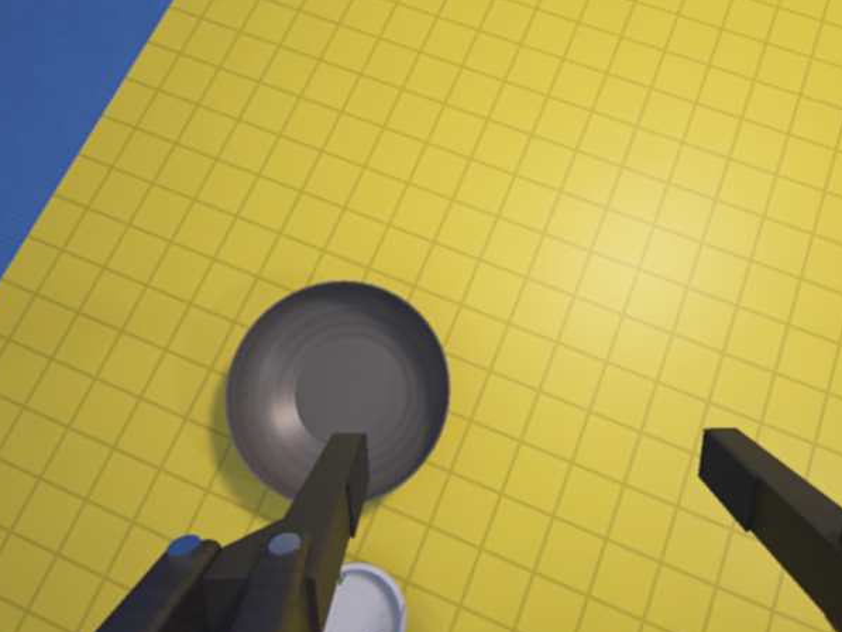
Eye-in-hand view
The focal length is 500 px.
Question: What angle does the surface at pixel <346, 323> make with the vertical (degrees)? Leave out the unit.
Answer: 62

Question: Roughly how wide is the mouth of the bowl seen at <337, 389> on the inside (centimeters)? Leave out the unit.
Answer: 11.1

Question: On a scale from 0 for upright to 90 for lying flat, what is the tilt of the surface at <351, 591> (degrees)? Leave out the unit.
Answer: 90

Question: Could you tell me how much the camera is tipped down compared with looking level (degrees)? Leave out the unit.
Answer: 77

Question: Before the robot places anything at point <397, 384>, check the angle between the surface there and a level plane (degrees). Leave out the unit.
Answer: 0

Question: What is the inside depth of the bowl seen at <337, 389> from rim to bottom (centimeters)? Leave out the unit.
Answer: 3.0

